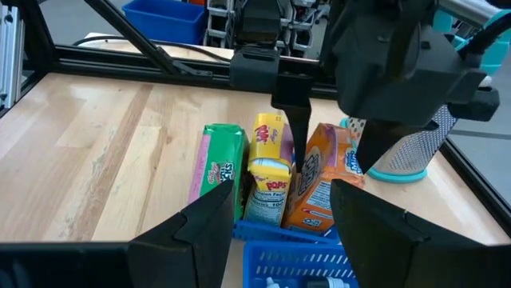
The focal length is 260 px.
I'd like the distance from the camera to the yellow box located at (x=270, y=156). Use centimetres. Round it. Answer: 22
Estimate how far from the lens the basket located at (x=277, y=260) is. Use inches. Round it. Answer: 10
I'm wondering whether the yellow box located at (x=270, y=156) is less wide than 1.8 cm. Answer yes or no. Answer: no
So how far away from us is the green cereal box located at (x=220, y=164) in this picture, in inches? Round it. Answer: 8
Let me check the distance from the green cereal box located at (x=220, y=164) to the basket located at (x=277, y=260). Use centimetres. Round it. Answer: 12
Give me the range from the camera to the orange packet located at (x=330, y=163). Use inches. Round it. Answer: 8
